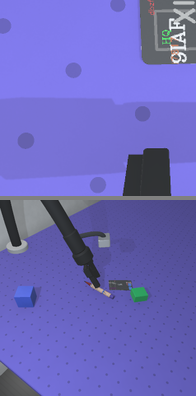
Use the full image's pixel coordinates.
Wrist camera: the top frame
Estimate the camera's range to pixel (x=109, y=14).
(A) 0.146m (B) 0.300m
Answer: A
How far into the scene is pixel (x=53, y=31), counting from the camera?
(A) 0.072m (B) 0.297m (C) 0.147m
Answer: C
Does pixel (x=102, y=63) sit beyond the 0.3m mark from the camera?
(A) Yes (B) No
Answer: B
Work out how far pixel (x=47, y=131) is from the camera's viewpoint.
(A) 0.021m (B) 0.144m (C) 0.076m (D) 0.040m
Answer: B
